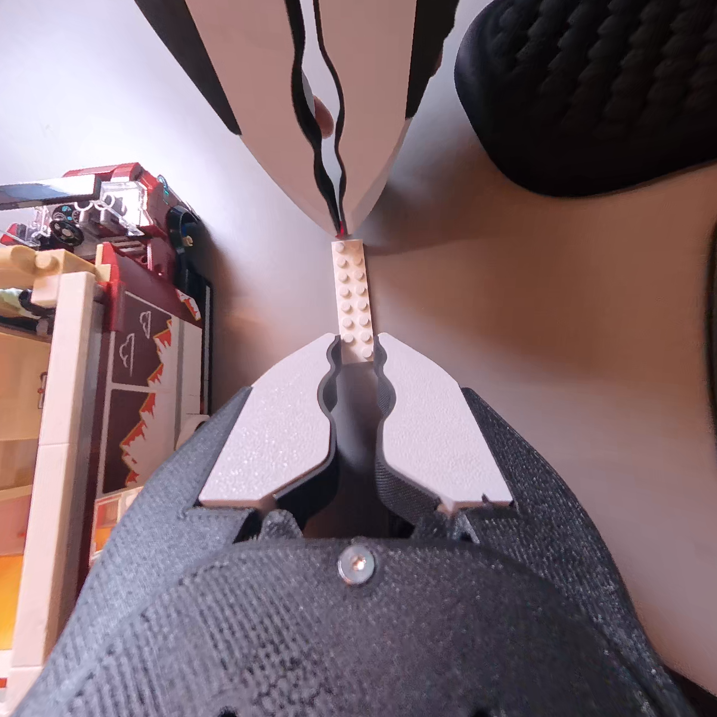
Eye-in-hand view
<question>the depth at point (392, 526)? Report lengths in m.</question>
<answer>approx. 0.132 meters</answer>
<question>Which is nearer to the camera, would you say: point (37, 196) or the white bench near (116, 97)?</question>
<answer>point (37, 196)</answer>
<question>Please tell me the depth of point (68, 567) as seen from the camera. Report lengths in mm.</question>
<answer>approx. 76 millimeters</answer>
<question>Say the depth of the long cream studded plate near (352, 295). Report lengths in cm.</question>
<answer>approx. 15.1 centimeters</answer>
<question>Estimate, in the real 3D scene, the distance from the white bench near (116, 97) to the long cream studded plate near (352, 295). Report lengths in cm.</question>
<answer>approx. 20.0 centimeters</answer>
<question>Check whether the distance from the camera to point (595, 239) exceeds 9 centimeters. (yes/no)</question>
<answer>yes</answer>
